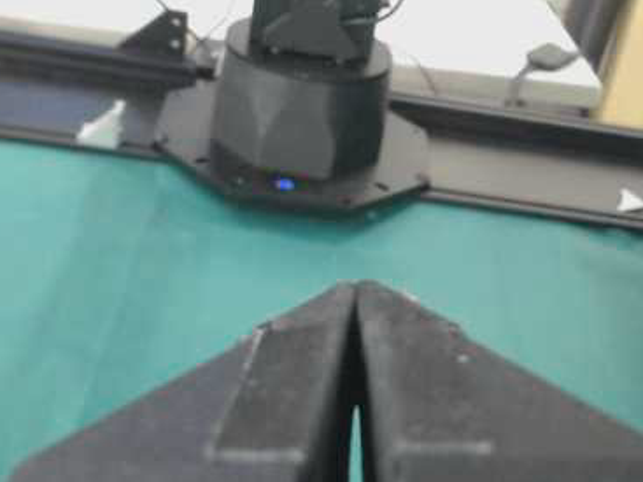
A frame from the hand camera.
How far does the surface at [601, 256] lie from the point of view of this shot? Approximately 29.6 in.
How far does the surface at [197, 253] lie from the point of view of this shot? Approximately 27.5 in.
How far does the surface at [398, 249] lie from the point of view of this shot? Approximately 29.0 in.
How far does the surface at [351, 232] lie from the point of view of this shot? Approximately 29.4 in.
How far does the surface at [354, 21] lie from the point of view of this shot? Approximately 27.2 in.
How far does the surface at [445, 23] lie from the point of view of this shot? Approximately 48.6 in.
